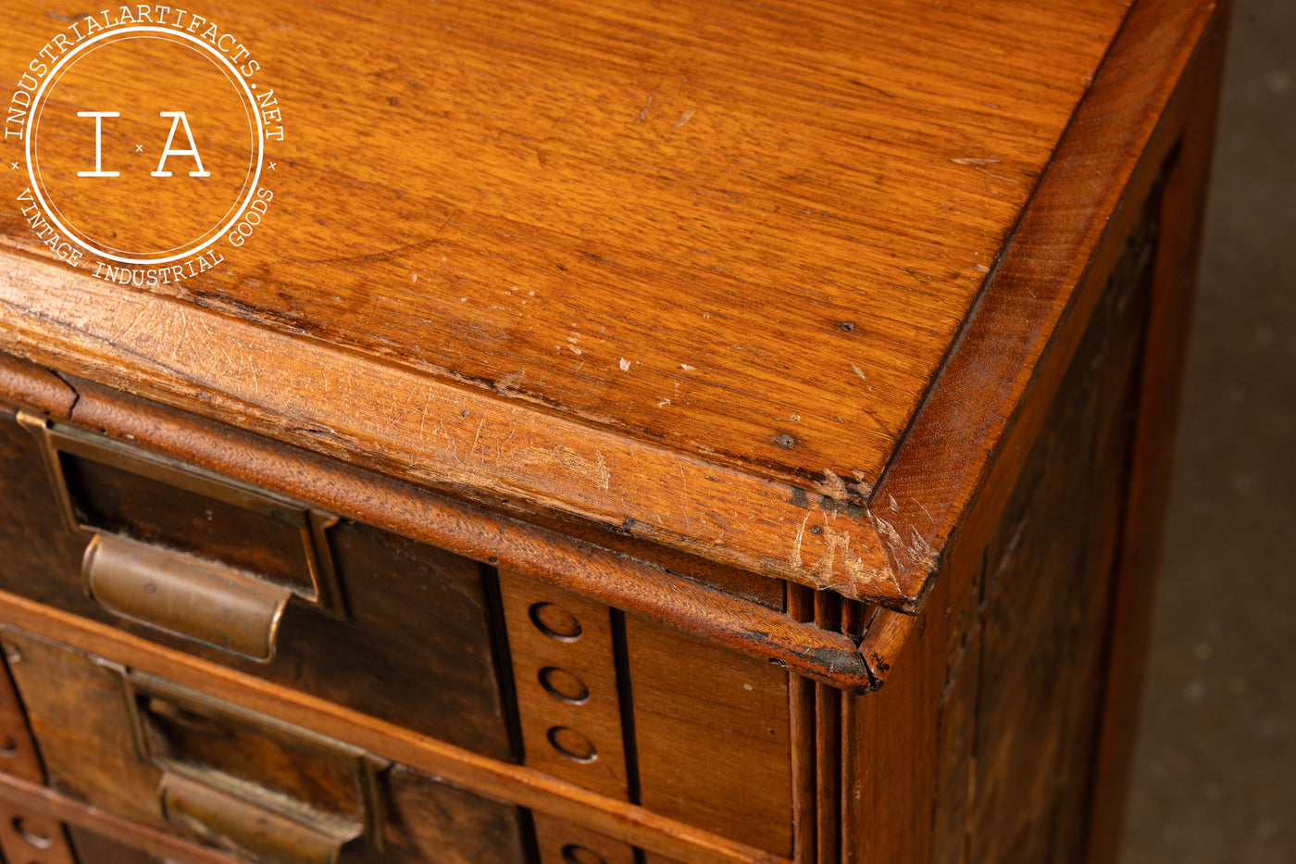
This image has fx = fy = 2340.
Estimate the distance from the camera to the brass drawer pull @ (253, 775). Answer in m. 0.612
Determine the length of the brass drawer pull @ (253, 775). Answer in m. 0.086
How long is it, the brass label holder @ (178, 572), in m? 0.089
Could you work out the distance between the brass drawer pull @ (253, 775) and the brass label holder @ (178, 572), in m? 0.086
